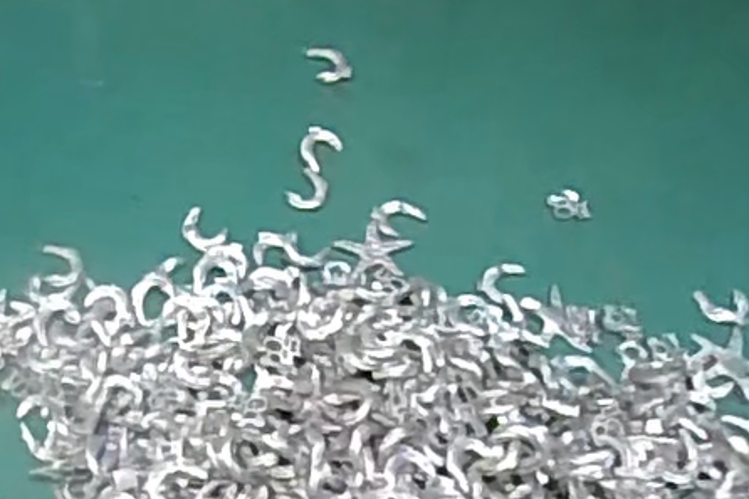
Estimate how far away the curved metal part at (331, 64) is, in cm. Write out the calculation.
Edges: (304, 50), (352, 77)
True size ≈ 2.3 cm
Size in the image = √((352 - 304)² + (77 - 50)²) = 55 px
Focal length ≈ 1010 px
Depth = focal length · true size / size in the image = 1010 · 2.3 / 55 = 42.2 cm
